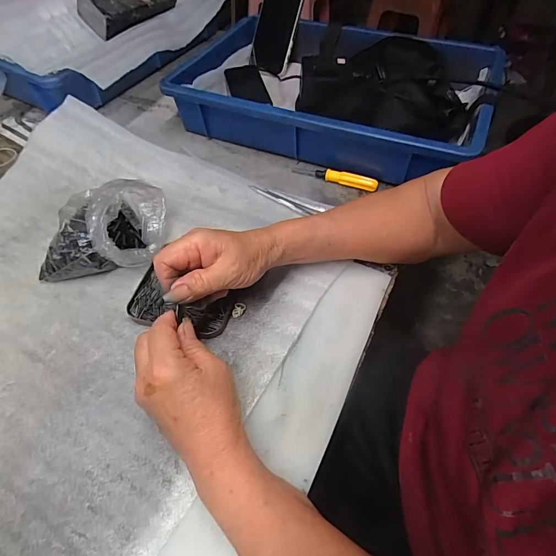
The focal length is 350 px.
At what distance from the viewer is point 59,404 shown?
0.995 feet

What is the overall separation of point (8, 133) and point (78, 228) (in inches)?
13.68

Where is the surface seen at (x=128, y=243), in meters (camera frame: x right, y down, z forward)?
(-0.172, -0.040, 0.406)

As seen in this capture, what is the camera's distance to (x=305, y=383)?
1.013 ft

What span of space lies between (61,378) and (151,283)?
0.12 meters

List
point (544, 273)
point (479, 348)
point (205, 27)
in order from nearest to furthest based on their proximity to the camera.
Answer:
1. point (544, 273)
2. point (479, 348)
3. point (205, 27)

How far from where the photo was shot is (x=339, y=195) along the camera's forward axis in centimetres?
46.1

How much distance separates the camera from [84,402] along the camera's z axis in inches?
12.02

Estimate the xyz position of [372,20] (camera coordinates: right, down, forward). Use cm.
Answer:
(38.8, -105.4, 143.8)

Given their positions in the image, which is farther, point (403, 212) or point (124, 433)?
point (403, 212)

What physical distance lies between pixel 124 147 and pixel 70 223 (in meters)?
0.17

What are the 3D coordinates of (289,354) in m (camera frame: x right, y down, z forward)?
(0.011, 0.070, 0.322)

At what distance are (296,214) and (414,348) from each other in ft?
2.54

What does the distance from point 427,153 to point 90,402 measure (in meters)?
0.42

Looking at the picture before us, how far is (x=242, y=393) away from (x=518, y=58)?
2241mm

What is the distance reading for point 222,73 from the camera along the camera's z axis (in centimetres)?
56.7

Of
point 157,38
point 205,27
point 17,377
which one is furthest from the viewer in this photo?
point 205,27

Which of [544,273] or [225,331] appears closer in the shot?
[544,273]

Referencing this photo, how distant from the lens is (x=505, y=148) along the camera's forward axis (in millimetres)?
293

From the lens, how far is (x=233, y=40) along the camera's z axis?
59.2cm

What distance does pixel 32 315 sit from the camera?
358 millimetres

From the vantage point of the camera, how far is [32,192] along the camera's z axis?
0.44m

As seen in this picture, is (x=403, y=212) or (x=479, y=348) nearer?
(x=479, y=348)
